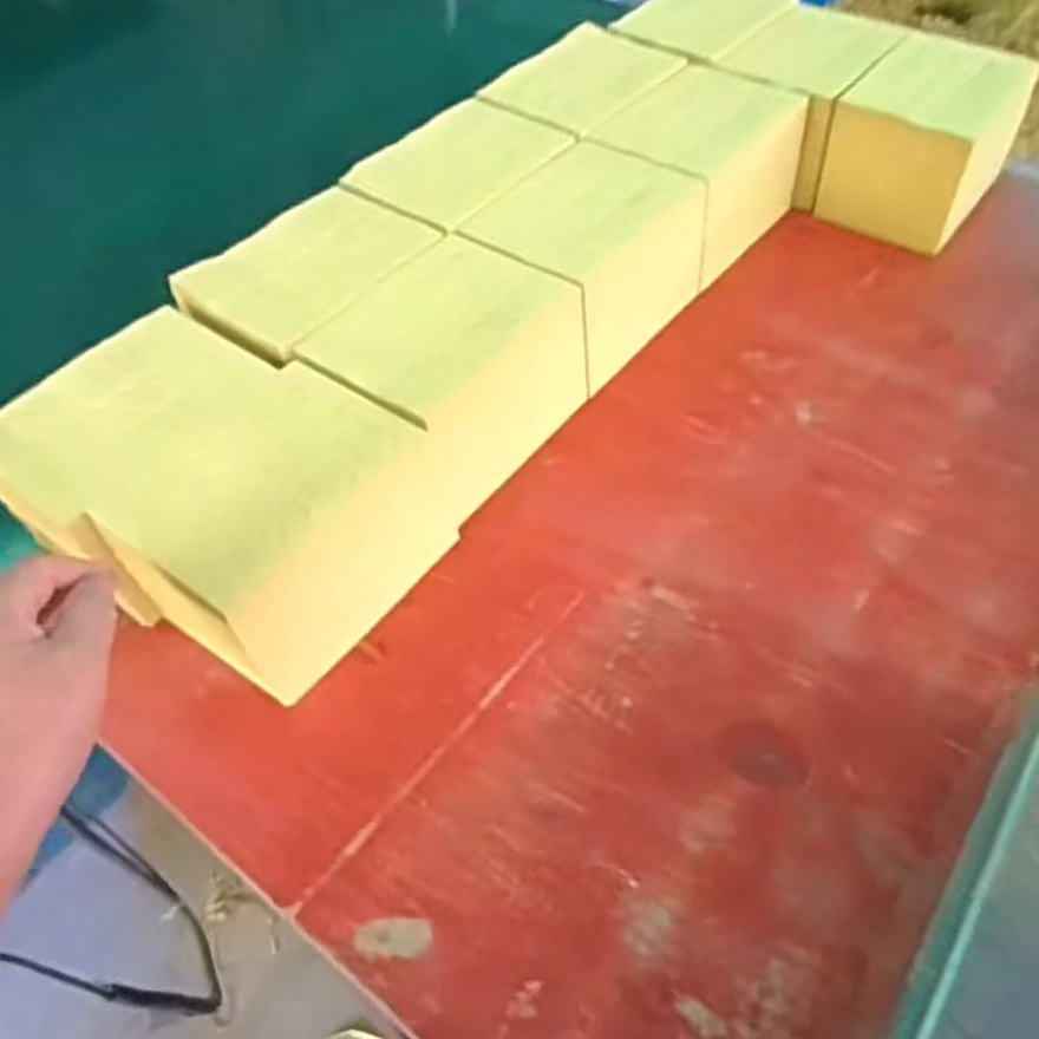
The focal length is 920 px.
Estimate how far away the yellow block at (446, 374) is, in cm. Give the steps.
Opposite edges: (295, 350), (586, 398)
True size ≈ 20.5 cm
Size in pixels = √((586 − 295)² + (398 − 350)²) = 295 px
Distance from the camera = focal length × true size ÷ size in pixels = 920 × 20.5 ÷ 295 = 63.9 cm
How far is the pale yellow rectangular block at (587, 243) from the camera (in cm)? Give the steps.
Opposite edges: (582, 141), (590, 394)
True size ≈ 19.7 cm
Size in pixels = √((590 − 582)² + (394 − 141)²) = 253 px
Distance from the camera = focal length × true size ÷ size in pixels = 920 × 19.7 ÷ 253 = 71.6 cm
